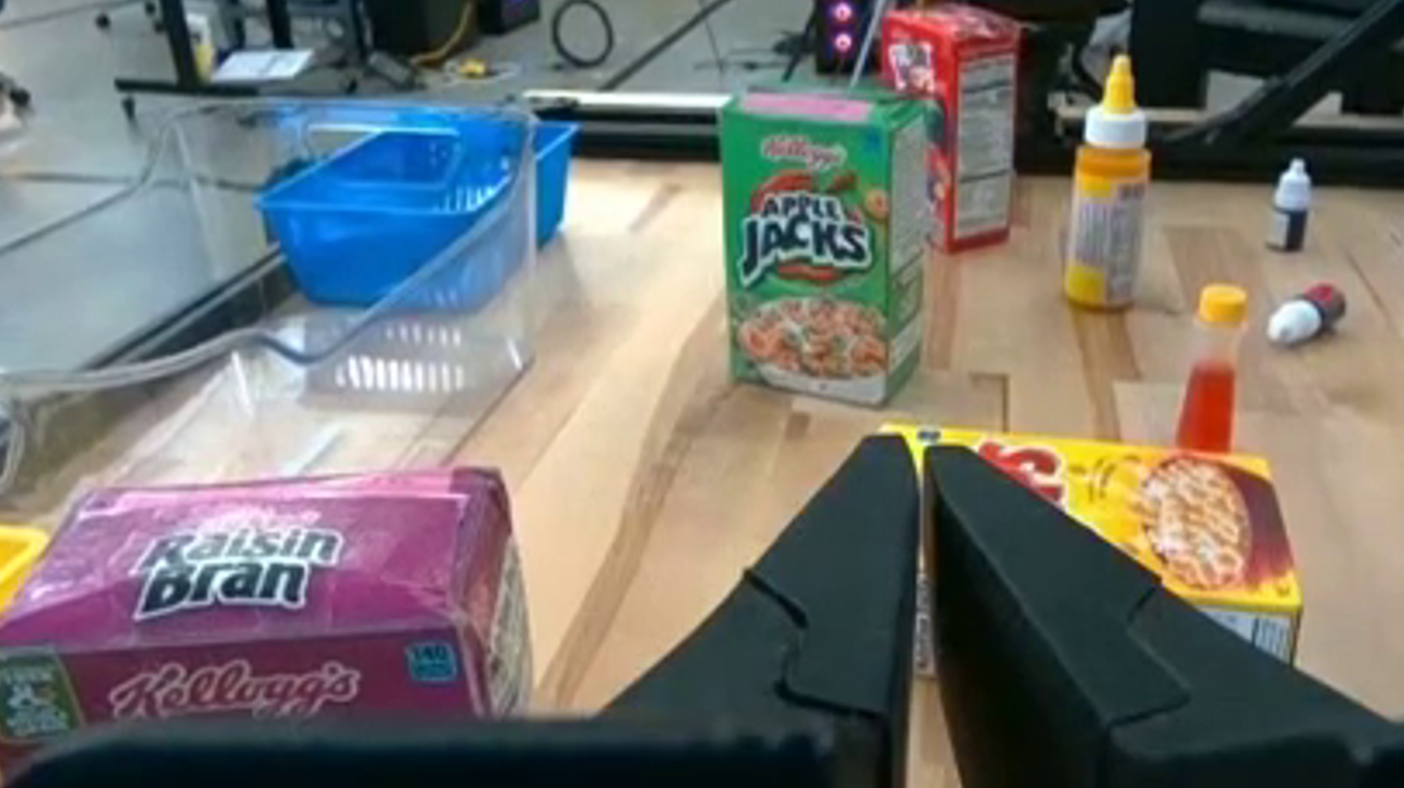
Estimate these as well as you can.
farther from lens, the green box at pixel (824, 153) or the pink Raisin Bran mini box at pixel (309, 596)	The green box.
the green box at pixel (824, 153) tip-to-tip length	0.13m.
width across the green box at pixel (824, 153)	0.09m.
